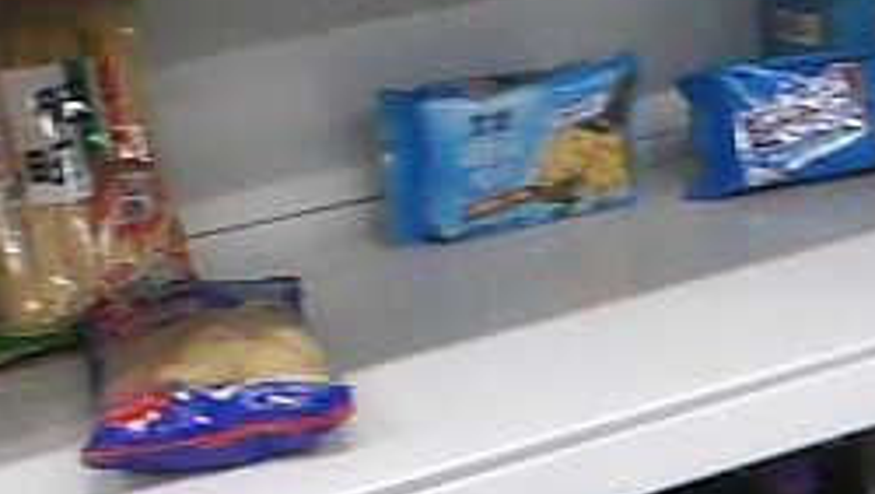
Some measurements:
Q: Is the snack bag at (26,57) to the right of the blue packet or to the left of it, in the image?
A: left
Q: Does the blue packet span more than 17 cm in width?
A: no
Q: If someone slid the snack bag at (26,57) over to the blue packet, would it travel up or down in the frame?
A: down
